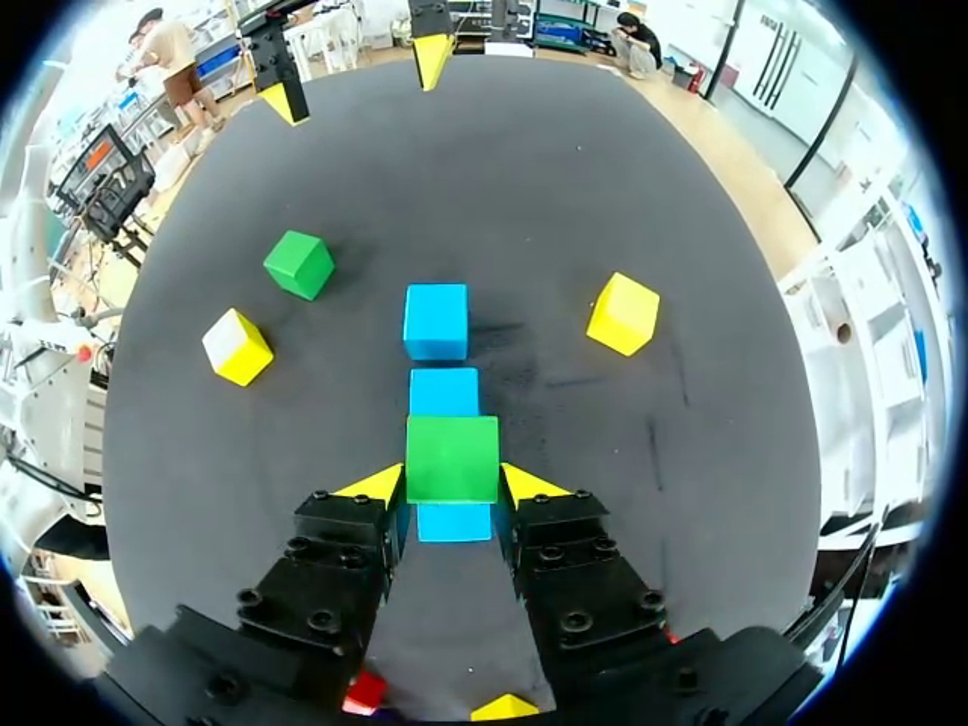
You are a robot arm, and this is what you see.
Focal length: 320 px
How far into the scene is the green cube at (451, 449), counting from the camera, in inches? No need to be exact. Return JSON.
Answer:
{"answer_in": 4}
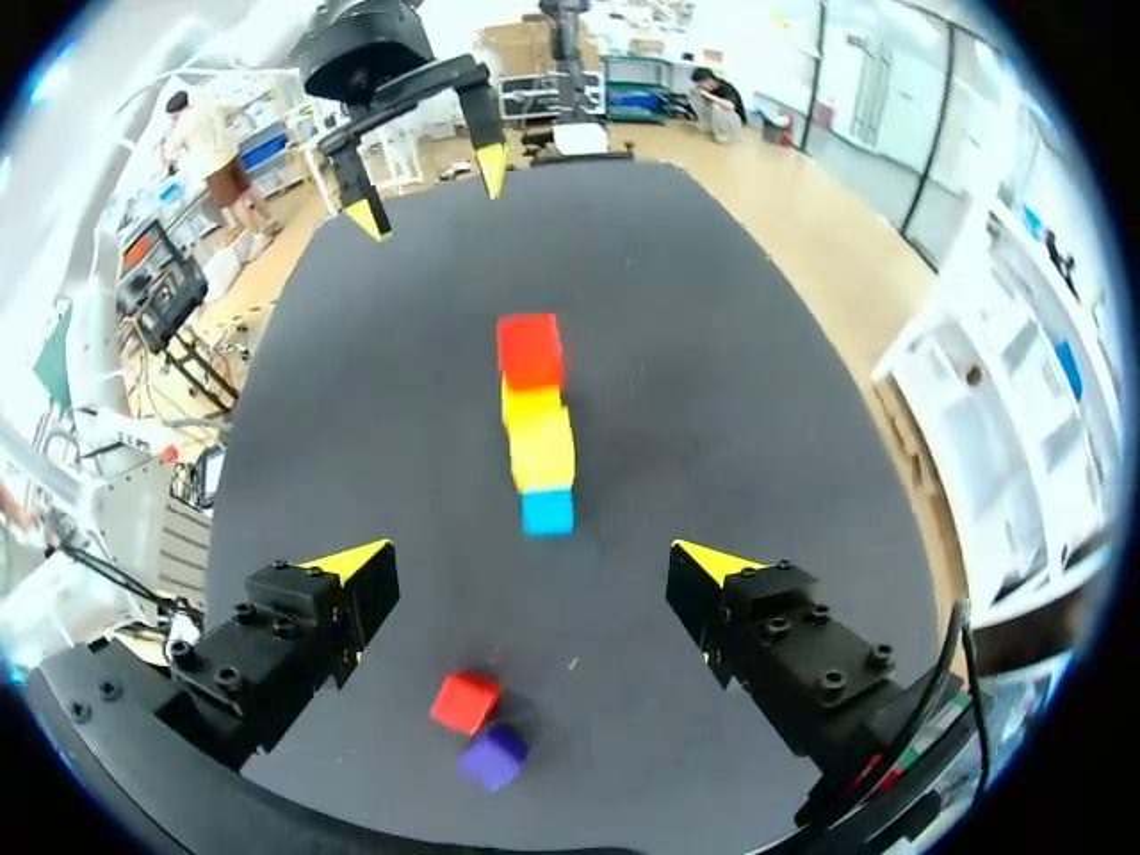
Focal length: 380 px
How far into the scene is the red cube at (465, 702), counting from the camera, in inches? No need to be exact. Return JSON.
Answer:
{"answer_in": 7}
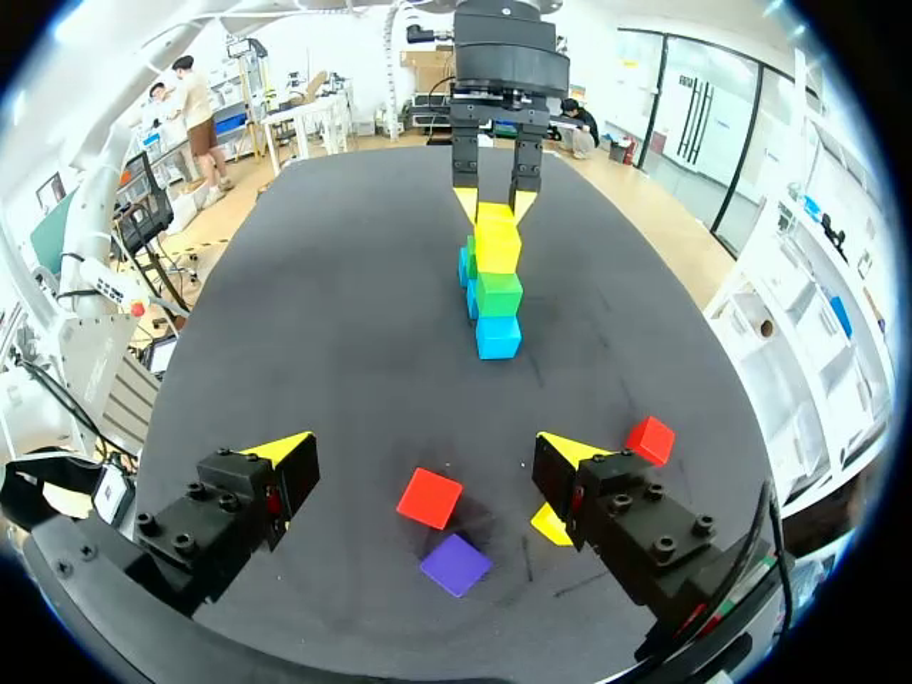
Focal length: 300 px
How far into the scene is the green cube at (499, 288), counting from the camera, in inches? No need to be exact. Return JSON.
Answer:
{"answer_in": 9}
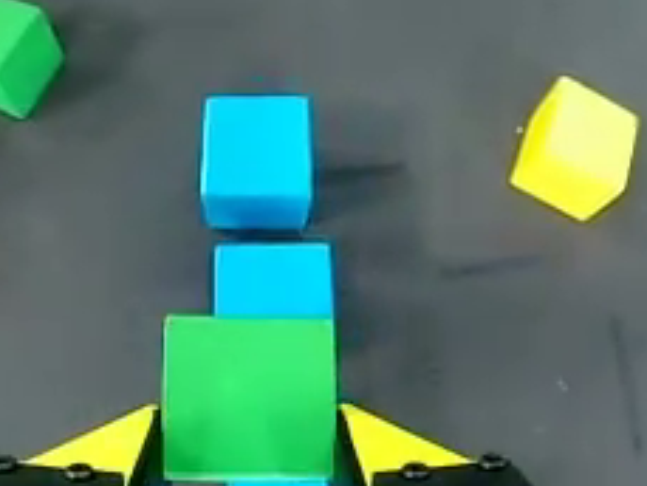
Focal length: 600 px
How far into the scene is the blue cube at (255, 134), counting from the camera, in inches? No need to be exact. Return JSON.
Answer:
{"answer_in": 6}
